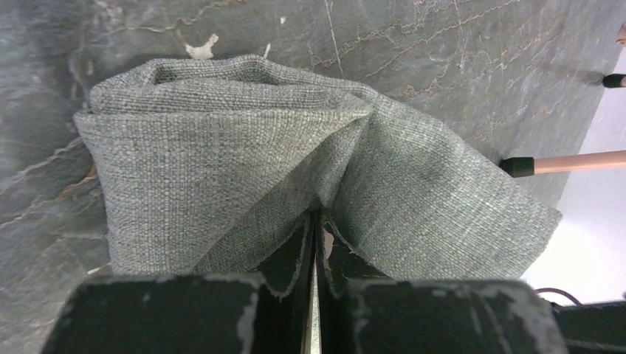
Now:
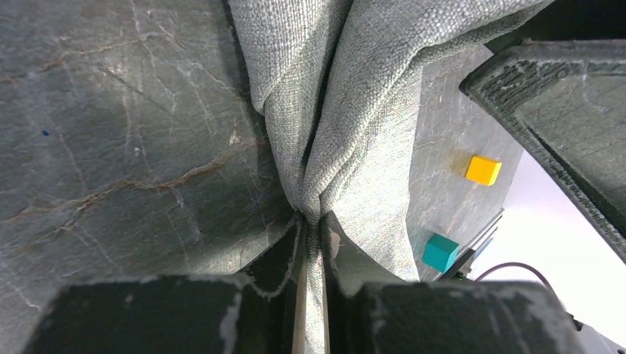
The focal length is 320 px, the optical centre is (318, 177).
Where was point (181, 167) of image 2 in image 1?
out of view
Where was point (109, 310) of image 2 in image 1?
on the gripper
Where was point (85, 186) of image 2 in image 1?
out of view
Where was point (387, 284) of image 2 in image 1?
on the gripper
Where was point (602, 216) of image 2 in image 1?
moved
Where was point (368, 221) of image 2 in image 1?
out of view
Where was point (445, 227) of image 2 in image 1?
hidden
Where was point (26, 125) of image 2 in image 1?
out of view
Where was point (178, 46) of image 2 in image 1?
out of view
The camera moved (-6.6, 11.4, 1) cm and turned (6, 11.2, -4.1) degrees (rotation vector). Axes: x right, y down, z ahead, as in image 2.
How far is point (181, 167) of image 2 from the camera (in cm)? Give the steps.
Same point in image 1: out of view, so can't triangulate
Depth by eye: about 9.9 cm
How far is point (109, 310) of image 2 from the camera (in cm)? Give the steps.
Same point in image 1: it moves with the camera, so can't triangulate
Depth by eye: about 3.1 cm
